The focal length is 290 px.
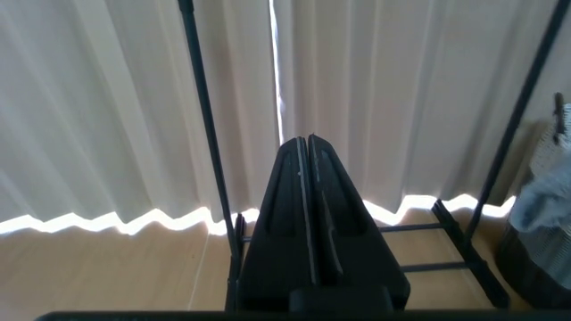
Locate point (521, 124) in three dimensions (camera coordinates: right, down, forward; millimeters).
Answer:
(743, -117, 911)

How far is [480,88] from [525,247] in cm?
46.6

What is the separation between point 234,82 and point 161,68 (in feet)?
0.718

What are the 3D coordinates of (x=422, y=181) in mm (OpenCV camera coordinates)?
(510, 74, 1083)

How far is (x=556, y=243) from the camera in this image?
0.682 metres

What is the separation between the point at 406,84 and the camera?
0.842 m

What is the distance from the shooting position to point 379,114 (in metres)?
0.916

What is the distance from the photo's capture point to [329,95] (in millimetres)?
869

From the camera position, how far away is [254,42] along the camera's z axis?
0.790 m

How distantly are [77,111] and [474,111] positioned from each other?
4.111 feet

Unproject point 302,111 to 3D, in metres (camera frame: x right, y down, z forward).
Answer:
(0.051, -0.151, 0.889)

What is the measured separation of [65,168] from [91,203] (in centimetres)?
17.6

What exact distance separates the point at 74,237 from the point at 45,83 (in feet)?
2.055

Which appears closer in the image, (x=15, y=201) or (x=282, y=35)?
(x=282, y=35)

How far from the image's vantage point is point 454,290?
0.859 meters

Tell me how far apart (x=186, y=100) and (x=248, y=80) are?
0.703 feet

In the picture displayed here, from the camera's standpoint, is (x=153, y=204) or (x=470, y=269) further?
(x=153, y=204)

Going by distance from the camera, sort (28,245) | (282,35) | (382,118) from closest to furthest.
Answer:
(282,35) → (382,118) → (28,245)

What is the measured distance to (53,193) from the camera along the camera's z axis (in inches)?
44.08

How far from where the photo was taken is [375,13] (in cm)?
75.4

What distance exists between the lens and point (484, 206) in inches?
34.34

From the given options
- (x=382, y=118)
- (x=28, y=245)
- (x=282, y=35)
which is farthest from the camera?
(x=28, y=245)

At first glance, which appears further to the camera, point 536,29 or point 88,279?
point 88,279
